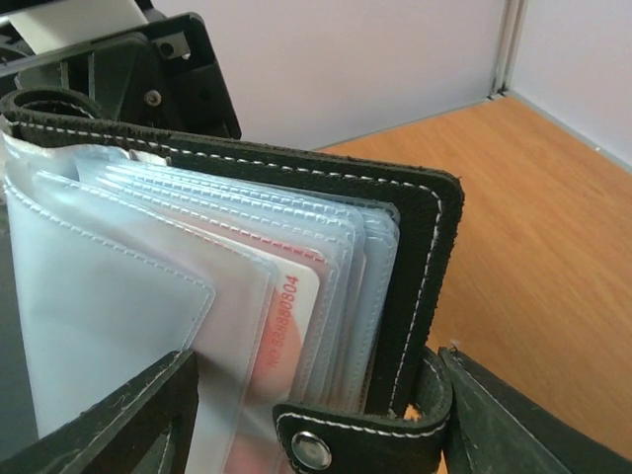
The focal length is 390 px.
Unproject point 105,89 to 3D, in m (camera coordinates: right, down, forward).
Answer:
(-0.078, -0.054, 0.145)

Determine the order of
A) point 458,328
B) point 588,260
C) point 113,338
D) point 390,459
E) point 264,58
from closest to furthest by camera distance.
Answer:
point 390,459 < point 113,338 < point 458,328 < point 588,260 < point 264,58

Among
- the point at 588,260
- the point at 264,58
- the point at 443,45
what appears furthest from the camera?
the point at 443,45

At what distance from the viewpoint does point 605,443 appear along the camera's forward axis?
1.149 ft

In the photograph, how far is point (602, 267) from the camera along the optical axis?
1.573 feet

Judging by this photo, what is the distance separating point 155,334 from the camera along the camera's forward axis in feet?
0.298

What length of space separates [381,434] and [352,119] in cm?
78.7

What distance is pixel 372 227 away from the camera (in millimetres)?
76

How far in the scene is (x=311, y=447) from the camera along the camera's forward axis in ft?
0.249

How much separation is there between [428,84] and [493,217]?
376 millimetres

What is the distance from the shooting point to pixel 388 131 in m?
0.758

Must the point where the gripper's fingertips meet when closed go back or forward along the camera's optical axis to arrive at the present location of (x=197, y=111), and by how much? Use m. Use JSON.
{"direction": "forward", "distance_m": 0.090}

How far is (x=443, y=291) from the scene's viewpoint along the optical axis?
1.601 ft

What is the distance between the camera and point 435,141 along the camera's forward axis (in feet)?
2.336

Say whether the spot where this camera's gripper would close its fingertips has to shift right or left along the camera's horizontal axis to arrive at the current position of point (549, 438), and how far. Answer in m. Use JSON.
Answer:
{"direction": "right", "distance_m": 0.033}

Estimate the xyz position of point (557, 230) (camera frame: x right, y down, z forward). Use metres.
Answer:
(0.336, -0.005, 0.529)

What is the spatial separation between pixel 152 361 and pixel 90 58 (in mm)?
126

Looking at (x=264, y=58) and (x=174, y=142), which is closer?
(x=174, y=142)

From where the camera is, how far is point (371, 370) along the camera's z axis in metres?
0.088

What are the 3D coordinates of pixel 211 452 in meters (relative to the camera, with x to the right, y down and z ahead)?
(-0.025, 0.055, 0.097)

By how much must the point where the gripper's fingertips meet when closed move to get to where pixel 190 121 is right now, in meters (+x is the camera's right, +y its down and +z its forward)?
(-0.060, -0.088, 0.091)

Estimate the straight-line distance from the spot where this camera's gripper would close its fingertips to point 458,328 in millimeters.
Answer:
400

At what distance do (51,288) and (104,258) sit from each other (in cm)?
1.7

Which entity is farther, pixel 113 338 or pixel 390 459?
pixel 113 338

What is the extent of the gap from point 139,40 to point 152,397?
143 mm

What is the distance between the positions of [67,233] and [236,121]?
0.431ft

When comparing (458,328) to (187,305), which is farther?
(458,328)
